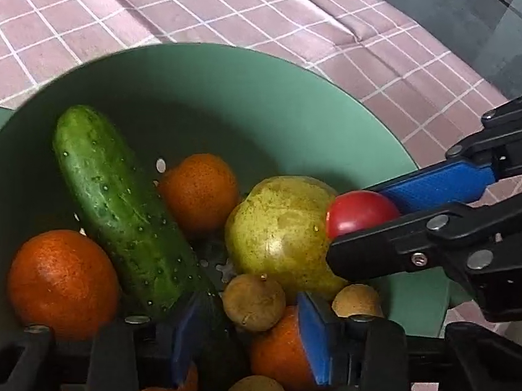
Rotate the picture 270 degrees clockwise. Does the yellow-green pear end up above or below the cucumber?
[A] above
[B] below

A

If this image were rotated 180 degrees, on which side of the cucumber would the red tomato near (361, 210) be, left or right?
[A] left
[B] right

A

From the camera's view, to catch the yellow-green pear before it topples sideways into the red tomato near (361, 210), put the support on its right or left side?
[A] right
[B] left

A

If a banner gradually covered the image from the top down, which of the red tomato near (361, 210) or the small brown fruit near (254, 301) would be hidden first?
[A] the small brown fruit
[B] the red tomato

B

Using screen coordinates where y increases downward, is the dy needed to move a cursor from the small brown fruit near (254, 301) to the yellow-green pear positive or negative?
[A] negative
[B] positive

A

